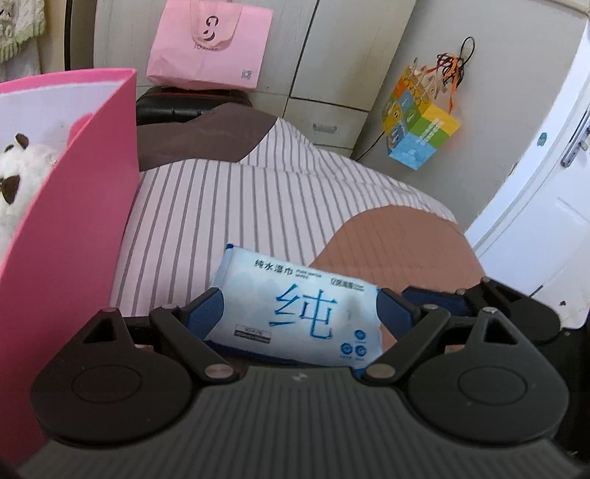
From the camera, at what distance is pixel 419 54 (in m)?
0.738

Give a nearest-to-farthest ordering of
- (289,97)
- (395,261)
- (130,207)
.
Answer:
(130,207) < (395,261) < (289,97)

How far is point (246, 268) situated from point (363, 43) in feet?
3.073

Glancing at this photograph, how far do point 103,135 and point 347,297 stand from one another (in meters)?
0.189

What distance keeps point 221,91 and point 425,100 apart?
0.557m

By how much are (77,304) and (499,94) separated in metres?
0.776

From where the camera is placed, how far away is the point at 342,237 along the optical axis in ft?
0.842

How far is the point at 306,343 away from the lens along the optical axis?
0.155 meters

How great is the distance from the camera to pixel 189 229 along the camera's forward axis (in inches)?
8.26

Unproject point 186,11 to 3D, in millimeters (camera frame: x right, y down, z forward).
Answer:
(-303, -586, 528)

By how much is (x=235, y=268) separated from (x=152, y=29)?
2.730 feet

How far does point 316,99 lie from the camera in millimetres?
926

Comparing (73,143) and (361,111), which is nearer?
(73,143)

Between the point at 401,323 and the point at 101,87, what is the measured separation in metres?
0.249

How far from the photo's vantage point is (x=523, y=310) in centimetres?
13.3

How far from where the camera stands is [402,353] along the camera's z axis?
0.065 meters

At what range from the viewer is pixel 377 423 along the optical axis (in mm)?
40

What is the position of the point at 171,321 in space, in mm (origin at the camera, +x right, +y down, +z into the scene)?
(-42, 31, 81)

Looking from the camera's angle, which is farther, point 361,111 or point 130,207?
point 361,111

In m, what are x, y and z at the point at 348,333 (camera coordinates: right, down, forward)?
(0.033, 0.068, 0.166)

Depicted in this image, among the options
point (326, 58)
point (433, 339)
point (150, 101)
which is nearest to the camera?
point (433, 339)

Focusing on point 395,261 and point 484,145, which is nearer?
point 395,261

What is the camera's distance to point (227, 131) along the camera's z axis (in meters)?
0.369
